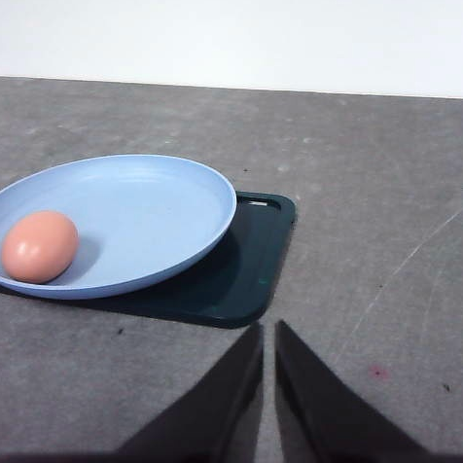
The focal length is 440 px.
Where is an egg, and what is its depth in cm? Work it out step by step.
Position in the image: (39, 246)
Edges: (10, 276), (68, 218)
Apparent span = √((68 - 10)² + (276 - 218)²) = 82 px
Actual span ≈ 5.4 cm
Depth = focal length · actual span / apparent span = 440 · 5.4 / 82 = 29.0 cm
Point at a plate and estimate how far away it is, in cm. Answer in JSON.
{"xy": [149, 214], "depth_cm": 37.9}
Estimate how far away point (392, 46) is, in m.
0.650
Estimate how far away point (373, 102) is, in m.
0.662
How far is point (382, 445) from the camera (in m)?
0.067
